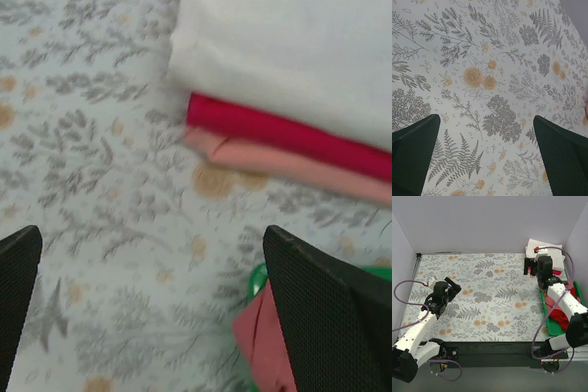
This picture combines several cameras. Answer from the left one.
1. The pale pink shirt at pixel (303,166) sideways from the fingers: how far?
Right: 0.136 meters
2. Still short of the pale pink shirt at pixel (303,166) after the jaws advance 0.2 meters straight ahead? (Y/N)
N
